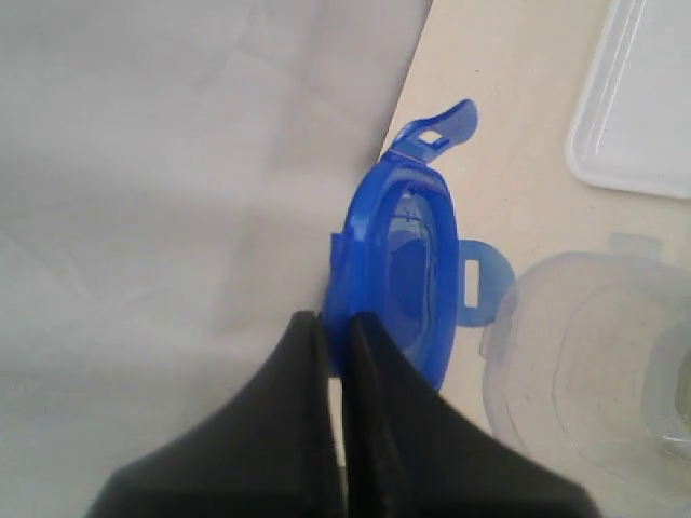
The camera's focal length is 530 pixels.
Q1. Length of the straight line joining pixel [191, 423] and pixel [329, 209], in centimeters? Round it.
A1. Just about 24 cm.

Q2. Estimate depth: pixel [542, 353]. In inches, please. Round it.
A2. I'd say 14 in.

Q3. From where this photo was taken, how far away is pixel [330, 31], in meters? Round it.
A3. Maybe 0.50 m.

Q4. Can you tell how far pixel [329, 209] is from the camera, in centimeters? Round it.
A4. I'd say 53 cm.

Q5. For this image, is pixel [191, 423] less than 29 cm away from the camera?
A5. Nope

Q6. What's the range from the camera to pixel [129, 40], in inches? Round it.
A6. 16 in.

